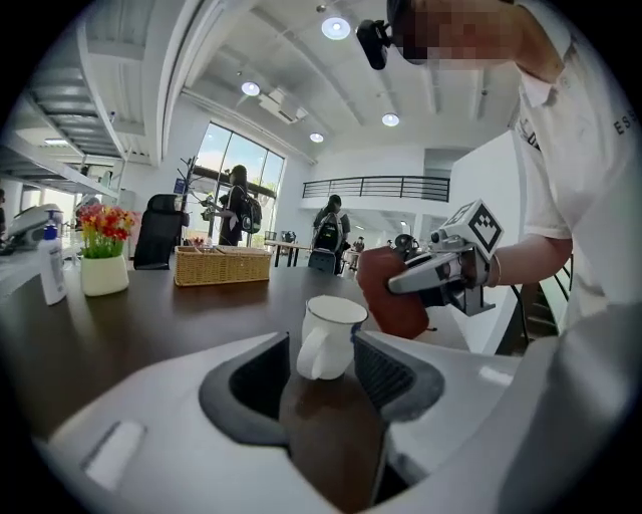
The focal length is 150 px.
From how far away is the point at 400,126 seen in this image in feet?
12.989

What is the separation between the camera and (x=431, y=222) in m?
4.038

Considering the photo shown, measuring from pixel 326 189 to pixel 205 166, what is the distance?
179.45 inches

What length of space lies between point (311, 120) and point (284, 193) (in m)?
3.062

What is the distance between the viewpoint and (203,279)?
0.360 metres

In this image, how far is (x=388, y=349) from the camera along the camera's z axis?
0.239ft

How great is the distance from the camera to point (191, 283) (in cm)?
33.4

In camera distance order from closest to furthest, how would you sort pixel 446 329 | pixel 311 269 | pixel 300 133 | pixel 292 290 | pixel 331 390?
1. pixel 331 390
2. pixel 446 329
3. pixel 292 290
4. pixel 311 269
5. pixel 300 133

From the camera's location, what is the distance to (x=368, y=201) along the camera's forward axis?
498.1 centimetres

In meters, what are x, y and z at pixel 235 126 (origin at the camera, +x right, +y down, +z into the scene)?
(-2.968, -4.501, 3.826)

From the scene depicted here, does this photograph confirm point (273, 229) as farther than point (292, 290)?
Yes

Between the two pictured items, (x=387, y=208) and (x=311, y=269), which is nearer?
(x=311, y=269)

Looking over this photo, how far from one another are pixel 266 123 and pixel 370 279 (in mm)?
6580

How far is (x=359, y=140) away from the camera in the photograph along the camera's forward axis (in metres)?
4.950

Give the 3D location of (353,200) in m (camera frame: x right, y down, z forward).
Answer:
(1.191, -2.104, 5.317)

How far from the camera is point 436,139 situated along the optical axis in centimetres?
340.0

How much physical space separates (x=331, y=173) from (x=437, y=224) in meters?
4.448

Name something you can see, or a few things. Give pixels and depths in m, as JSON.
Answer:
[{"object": "mug", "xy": [329, 336], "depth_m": 0.147}]
